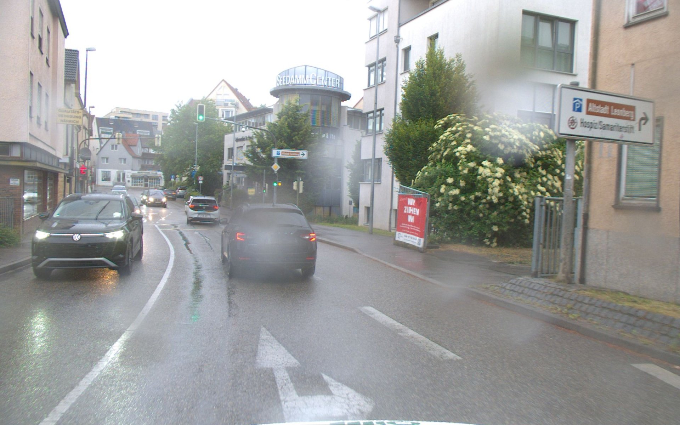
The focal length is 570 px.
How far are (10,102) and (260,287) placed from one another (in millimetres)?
12425

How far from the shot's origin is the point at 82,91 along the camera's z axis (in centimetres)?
4331

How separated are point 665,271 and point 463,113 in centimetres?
1444

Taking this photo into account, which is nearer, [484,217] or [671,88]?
[671,88]

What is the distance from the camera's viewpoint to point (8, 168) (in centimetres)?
1812

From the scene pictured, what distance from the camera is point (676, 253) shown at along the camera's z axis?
374 inches

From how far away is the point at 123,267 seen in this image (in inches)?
477

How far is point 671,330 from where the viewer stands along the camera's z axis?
621cm

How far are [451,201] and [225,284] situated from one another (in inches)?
477

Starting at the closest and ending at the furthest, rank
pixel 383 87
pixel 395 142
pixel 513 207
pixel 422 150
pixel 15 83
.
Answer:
pixel 15 83
pixel 513 207
pixel 422 150
pixel 395 142
pixel 383 87

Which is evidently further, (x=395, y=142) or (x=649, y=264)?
(x=395, y=142)

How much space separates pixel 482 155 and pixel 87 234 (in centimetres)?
1391

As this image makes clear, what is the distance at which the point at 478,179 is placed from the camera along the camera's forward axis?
2044 centimetres

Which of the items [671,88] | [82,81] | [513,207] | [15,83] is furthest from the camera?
[82,81]

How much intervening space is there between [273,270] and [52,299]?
145 inches

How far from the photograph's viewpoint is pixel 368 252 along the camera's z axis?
59.3ft

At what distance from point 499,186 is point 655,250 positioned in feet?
31.0

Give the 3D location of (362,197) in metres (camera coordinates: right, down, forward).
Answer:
(1.14, -0.70, 37.50)

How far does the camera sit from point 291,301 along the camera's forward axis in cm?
970

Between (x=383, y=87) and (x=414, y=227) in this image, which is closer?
(x=414, y=227)

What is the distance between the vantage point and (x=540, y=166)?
844 inches

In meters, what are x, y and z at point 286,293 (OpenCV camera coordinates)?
(-1.05, 1.42, 10.14)

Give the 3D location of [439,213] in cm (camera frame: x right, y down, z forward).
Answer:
(348, 15, 2120)
